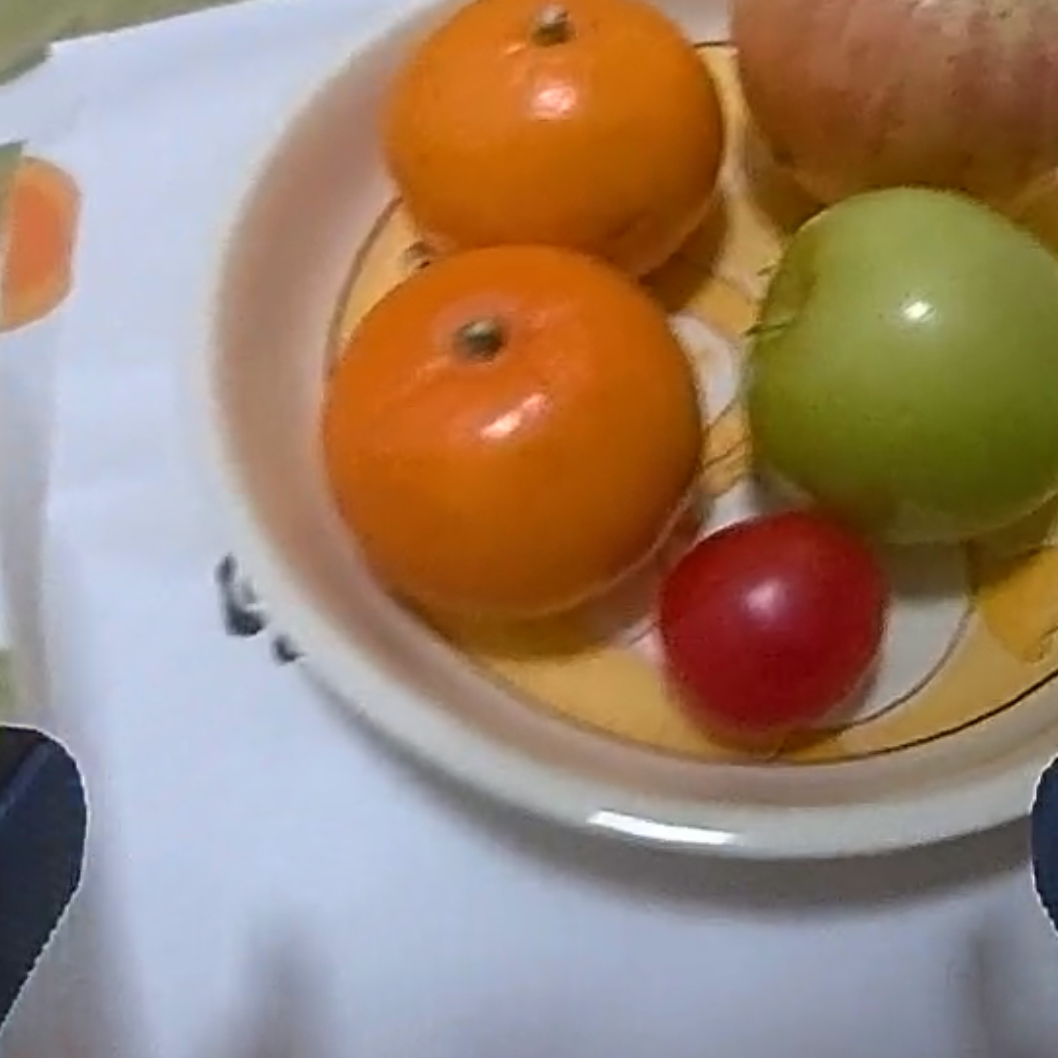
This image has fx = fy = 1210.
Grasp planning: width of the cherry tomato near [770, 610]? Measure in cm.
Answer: 3.4
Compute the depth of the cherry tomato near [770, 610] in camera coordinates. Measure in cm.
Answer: 16.4
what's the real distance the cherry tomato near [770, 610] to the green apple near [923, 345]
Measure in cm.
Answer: 4.2
